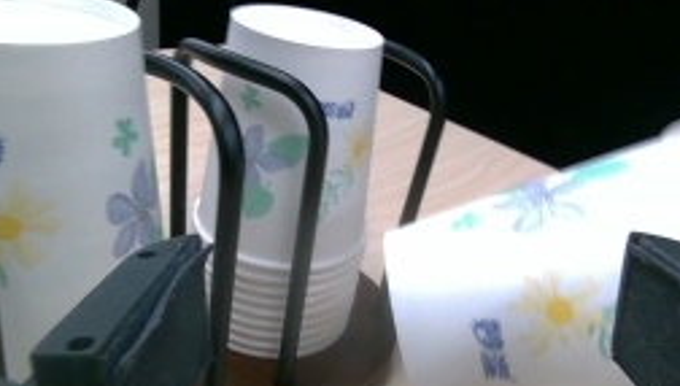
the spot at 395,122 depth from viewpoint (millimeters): 541
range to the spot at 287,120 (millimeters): 194
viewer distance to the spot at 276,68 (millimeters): 178
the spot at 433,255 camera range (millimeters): 136
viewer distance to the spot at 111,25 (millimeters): 133
